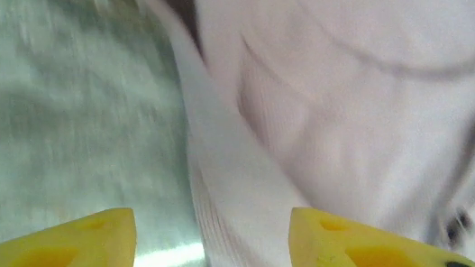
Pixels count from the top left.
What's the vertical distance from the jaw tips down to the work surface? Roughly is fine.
The fingertips are 37 millimetres off the work surface.
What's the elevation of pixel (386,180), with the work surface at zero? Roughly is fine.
Measured up from the work surface, pixel (386,180) is at 0 millimetres.
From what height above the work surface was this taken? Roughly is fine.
The lens's height over the work surface is 115 millimetres.
